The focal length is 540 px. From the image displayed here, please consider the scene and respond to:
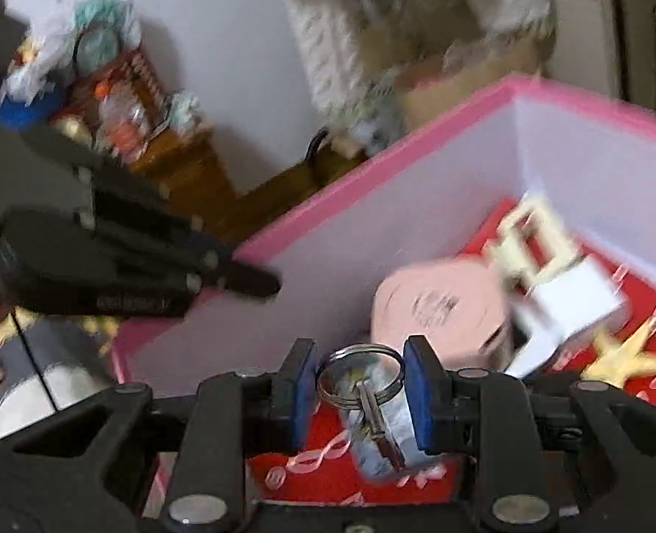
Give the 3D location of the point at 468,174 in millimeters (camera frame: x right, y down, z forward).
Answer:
(90, -58, 337)

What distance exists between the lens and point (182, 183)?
115.5 centimetres

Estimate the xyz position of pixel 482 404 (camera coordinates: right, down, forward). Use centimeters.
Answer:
(2.5, 2.3, 8.6)

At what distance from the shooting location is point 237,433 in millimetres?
77

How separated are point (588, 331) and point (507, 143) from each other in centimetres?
14.2

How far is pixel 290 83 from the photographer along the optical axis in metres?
1.58

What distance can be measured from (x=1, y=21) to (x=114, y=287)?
0.12 meters

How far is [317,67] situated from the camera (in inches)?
38.39

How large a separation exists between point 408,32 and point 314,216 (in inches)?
53.42

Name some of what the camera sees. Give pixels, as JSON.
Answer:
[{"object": "key ring", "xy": [358, 375]}]

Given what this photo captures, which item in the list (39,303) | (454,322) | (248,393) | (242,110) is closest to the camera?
(248,393)

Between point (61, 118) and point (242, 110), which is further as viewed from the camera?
point (242, 110)

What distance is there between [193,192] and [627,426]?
116.6cm

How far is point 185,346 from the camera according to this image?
0.28m

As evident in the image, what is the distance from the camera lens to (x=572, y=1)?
3.330ft

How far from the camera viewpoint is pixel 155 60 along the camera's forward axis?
133.9 cm

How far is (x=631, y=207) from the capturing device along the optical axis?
28.9 centimetres

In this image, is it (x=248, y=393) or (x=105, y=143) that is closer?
(x=248, y=393)
